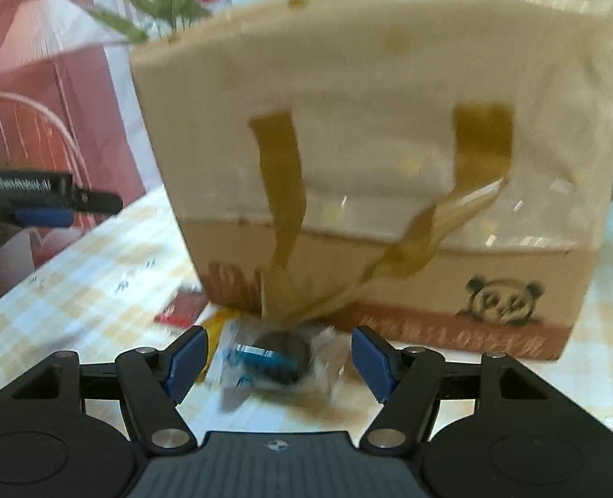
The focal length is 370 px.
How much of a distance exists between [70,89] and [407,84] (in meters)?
0.596

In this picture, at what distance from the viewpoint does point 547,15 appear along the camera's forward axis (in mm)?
103

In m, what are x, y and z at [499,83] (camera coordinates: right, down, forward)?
(0.084, -0.070, 0.131)

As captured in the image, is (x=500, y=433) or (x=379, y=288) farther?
(x=379, y=288)

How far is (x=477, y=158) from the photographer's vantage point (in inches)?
6.09

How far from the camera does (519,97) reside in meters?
0.130

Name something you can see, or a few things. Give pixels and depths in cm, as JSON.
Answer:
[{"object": "dark round biscuit", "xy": [276, 358], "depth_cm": 22.1}]

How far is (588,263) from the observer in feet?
0.503

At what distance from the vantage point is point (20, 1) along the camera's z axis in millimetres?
354

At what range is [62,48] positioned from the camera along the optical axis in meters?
0.453

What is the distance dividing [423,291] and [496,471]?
17.1cm

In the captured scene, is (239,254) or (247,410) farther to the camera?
(239,254)

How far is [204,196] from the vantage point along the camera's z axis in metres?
0.246

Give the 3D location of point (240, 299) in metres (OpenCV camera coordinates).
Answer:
(-0.053, 0.041, 0.292)

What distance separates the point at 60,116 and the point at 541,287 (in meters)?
0.674

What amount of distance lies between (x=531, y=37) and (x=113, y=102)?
0.667 meters

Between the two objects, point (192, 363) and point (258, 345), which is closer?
point (192, 363)

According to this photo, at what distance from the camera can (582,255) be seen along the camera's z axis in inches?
6.02
